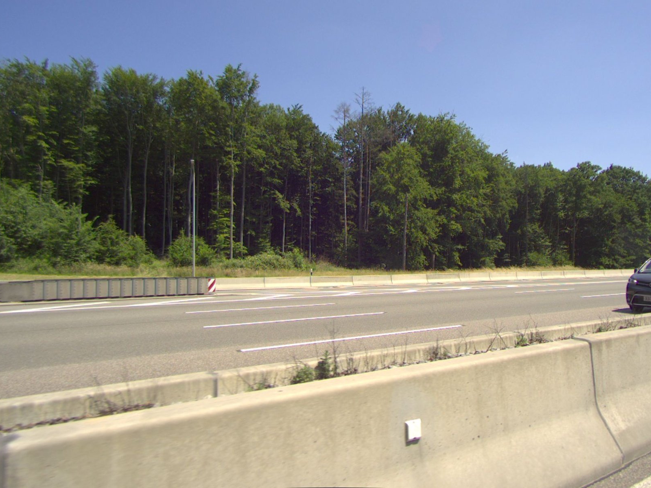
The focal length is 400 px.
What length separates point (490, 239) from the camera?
76277 mm

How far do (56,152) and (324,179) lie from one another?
4449cm

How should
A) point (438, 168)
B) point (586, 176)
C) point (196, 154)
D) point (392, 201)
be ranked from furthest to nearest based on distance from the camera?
point (586, 176) → point (196, 154) → point (438, 168) → point (392, 201)

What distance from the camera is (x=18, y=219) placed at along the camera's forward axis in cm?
3769

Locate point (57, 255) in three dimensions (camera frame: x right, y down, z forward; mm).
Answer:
(-24729, 1053, 37883)

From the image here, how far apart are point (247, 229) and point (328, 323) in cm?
5697

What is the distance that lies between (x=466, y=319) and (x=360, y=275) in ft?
69.9

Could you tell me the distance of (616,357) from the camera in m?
3.16

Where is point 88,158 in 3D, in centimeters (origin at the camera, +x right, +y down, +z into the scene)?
(-3641, -1269, 6287)

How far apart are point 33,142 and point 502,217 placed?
261ft

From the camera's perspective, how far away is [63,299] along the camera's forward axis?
59.7 feet

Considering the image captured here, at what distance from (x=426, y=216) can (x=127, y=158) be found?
157 feet

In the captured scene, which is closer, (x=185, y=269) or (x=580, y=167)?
(x=185, y=269)

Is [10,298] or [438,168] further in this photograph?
[438,168]

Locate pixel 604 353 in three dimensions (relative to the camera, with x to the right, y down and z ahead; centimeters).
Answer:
(219, 83, 308)

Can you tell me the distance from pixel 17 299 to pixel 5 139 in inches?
2210

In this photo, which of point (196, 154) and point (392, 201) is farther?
point (196, 154)

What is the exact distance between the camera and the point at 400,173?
5652cm

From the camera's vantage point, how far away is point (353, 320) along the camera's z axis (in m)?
11.2

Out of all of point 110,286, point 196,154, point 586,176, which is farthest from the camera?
point 586,176

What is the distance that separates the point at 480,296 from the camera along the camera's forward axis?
17919mm

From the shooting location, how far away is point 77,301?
677 inches

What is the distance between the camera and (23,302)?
56.9ft
